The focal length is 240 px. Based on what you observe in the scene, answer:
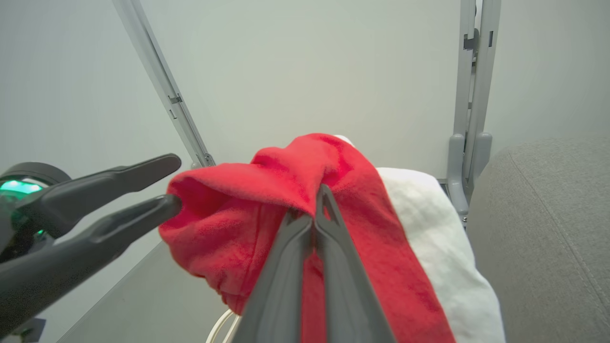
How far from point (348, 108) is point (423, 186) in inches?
26.51

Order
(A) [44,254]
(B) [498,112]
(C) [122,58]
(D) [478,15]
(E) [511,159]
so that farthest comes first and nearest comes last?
(C) [122,58]
(B) [498,112]
(D) [478,15]
(E) [511,159]
(A) [44,254]

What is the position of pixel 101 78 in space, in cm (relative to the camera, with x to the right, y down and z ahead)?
(-58.7, -26.9, 65.6)

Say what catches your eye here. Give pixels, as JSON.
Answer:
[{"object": "garment", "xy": [267, 190]}]

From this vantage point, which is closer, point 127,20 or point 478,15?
point 478,15

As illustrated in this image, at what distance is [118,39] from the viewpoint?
27.23 inches

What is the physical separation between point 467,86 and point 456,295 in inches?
27.03

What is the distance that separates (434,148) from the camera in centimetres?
73.0

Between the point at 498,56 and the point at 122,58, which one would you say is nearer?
the point at 498,56

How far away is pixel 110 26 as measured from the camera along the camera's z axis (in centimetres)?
67.2

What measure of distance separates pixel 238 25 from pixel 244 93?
0.211m

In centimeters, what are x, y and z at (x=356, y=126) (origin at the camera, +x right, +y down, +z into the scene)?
(17.4, -14.9, 77.4)

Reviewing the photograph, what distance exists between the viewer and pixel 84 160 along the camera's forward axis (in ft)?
2.059

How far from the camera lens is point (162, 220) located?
0.350 feet

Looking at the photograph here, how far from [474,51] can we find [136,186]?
0.756 m

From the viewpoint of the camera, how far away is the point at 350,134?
0.786m

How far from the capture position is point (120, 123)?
0.707m

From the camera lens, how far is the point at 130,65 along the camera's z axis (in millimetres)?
728
